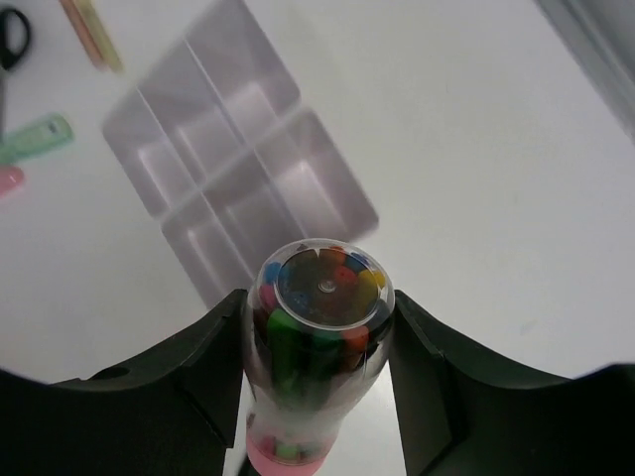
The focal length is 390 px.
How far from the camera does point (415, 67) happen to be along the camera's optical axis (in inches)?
15.91

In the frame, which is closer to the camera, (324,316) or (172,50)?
(324,316)

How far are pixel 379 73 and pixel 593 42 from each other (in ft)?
0.814

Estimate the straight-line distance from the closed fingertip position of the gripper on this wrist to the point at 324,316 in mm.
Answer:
39

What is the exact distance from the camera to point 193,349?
9.1 cm

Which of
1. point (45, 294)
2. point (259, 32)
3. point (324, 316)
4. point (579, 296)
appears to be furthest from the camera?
point (579, 296)

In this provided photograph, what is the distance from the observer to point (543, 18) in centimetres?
41.4

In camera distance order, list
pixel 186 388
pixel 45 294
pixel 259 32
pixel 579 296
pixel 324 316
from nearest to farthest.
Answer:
pixel 186 388, pixel 324 316, pixel 259 32, pixel 45 294, pixel 579 296

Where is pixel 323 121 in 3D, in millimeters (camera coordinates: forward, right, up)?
(396, -1, 123)

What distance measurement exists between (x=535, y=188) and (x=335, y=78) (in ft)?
0.776

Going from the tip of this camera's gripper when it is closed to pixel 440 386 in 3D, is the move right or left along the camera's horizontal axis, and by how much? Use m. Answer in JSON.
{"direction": "right", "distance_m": 0.027}

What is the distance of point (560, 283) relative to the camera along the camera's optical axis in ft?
1.312

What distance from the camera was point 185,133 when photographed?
38.6 centimetres

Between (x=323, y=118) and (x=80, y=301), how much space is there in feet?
0.982

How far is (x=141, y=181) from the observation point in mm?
382

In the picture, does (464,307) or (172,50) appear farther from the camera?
(464,307)

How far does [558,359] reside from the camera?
1.298 feet

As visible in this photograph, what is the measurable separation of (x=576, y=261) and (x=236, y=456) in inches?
15.62

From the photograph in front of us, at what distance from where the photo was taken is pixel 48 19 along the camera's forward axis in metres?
0.386

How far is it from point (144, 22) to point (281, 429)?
0.419m

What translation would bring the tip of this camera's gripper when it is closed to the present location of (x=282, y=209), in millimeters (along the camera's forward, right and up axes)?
(237, -39, 54)

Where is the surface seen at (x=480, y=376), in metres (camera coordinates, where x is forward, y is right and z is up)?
(0.071, 0.029, -0.024)

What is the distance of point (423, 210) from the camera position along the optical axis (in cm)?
39.7

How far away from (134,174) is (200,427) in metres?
0.352

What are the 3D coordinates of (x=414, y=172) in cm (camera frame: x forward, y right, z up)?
(39.8, 9.1, 7.2)

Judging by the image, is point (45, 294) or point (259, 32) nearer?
point (259, 32)

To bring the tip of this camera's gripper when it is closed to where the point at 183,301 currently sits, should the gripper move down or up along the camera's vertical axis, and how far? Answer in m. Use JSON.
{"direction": "down", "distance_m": 0.036}
